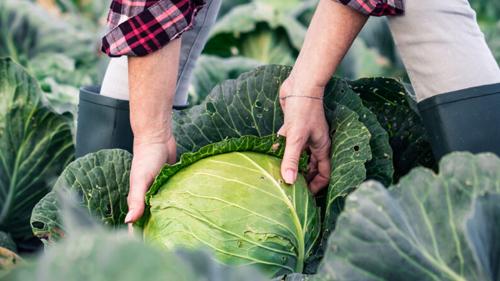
**Tell me the width of the green cabbage at (234, 207) in the real world. Answer in meters. Reply in plain English.**
Probably around 0.23 meters.

**Taking depth into account, what's the distance between the outer cabbage leaf at (5, 143) and the green cabbage at (234, 207)? Answer in meters. Reply in plain English.**
It's about 0.54 meters.

**Compare the depth of the green cabbage at (234, 207) and the outer cabbage leaf at (5, 143); which is closer to the camera? Reply in plain English.**
It's the green cabbage.

